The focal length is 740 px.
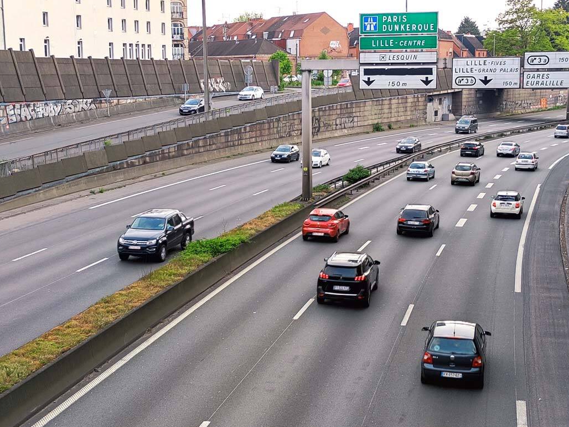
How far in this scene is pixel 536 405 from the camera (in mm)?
15780

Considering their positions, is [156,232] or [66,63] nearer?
[156,232]

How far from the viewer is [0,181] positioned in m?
38.5

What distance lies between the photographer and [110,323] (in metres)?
19.0

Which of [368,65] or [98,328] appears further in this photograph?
[368,65]

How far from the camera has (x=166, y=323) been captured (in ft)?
70.5

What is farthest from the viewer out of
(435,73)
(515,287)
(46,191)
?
(46,191)

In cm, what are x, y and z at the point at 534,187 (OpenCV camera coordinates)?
(1672, -174, 4919)

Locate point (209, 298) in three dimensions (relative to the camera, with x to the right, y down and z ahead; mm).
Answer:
(-2459, 2794, 24079)

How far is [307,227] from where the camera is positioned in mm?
32509

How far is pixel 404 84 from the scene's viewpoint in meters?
35.9

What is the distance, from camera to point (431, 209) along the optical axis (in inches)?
1341

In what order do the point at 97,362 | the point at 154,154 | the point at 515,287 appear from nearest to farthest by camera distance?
the point at 97,362 < the point at 515,287 < the point at 154,154

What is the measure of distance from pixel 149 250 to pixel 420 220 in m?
12.5

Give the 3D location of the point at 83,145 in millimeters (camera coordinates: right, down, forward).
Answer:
(-12549, -4258, 45870)

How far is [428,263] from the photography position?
28702 millimetres

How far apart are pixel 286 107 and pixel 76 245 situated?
136 ft

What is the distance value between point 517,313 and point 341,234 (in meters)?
11.8

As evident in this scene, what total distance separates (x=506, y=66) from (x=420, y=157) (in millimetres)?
20899

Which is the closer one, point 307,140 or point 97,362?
point 97,362

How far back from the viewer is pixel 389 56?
35.9m

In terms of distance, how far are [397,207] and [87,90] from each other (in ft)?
132

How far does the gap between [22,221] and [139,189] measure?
11.0 m
